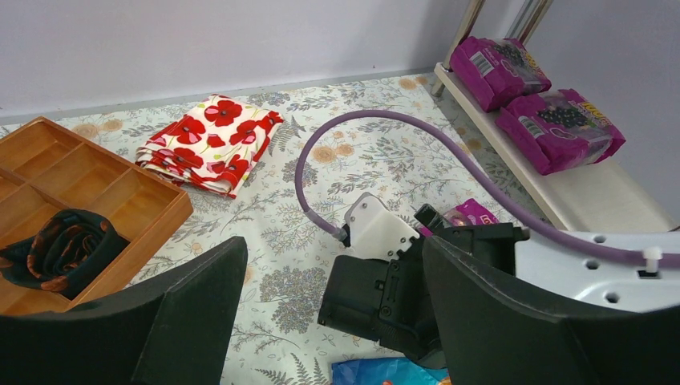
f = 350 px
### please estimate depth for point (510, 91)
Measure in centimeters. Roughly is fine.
59 cm.

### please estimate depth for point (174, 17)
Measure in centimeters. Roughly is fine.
53 cm.

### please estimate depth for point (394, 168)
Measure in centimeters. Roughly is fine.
60 cm.

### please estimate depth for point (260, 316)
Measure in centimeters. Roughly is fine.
42 cm.

